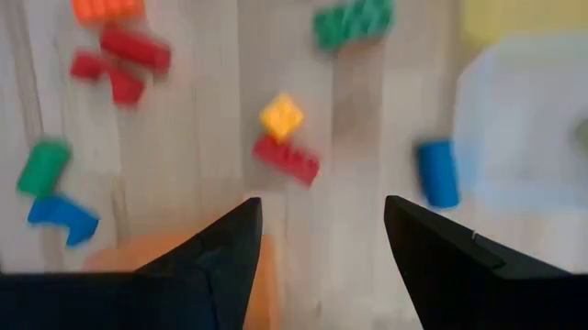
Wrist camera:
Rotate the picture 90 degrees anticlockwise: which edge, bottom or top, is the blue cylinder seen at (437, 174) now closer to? Top
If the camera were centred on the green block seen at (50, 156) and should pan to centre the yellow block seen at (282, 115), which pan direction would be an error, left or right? Left
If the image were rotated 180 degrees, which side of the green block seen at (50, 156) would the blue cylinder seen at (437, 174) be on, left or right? Left
